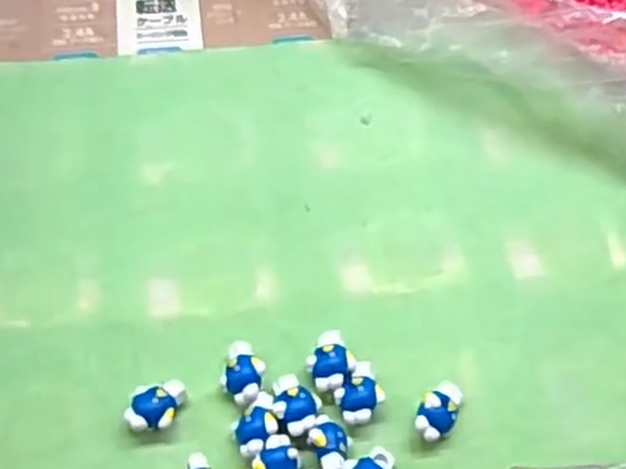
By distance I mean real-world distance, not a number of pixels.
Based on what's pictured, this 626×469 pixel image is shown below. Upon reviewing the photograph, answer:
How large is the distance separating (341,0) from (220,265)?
14.1cm

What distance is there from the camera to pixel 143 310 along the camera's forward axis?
30.2 centimetres

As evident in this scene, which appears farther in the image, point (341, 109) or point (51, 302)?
point (341, 109)

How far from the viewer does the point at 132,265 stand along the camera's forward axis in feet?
1.015

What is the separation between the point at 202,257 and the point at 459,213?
0.340ft

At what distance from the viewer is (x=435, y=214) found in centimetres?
32.1

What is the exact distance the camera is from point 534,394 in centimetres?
29.0

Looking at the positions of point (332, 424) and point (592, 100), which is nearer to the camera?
point (332, 424)

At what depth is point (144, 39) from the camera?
0.357 meters

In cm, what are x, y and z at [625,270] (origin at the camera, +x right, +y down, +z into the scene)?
(12.4, 1.4, 31.4)

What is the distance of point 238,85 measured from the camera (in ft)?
1.132

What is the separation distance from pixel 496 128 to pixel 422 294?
8.5 centimetres

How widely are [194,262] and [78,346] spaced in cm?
5.2

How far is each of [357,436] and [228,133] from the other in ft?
0.442

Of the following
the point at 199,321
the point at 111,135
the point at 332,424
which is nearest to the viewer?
the point at 332,424

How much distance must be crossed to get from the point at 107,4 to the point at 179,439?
199 millimetres

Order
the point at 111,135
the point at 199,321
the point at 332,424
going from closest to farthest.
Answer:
1. the point at 332,424
2. the point at 199,321
3. the point at 111,135

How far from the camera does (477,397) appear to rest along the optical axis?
289 mm

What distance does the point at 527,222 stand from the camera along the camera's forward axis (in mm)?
322

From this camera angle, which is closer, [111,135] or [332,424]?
[332,424]

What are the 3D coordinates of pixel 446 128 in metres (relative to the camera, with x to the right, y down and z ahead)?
(0.057, -0.045, 0.339)

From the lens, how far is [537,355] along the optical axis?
0.297 meters

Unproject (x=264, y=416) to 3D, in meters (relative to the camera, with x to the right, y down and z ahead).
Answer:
(-0.017, 0.062, 0.273)
